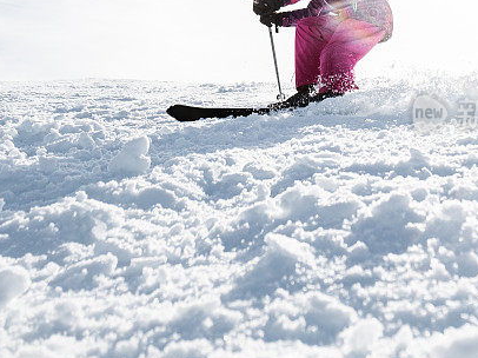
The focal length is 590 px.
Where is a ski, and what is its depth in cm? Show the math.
Pixel: (241, 111)
Edge pixels: (171, 115), (338, 94)
Span in the image = √((338 - 171)² + (115 - 94)²) = 168 px
Physical span ≈ 80.4 cm
Depth = focal length · physical span / span in the image = 590 · 80.4 / 168 = 282.4 cm
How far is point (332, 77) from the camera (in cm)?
317.3
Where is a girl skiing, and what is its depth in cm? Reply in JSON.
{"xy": [327, 10], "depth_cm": 305.2}
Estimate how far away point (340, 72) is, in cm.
317.3
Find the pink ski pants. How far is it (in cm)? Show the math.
Pixel: (331, 51)
Edge pixels: (294, 73), (374, 25)
Span in the image = √((374 - 294)² + (73 - 25)²) = 93 px
Physical span ≈ 51.1 cm
Depth = focal length · physical span / span in the image = 590 · 51.1 / 93 = 324.2 cm
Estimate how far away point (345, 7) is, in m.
3.08
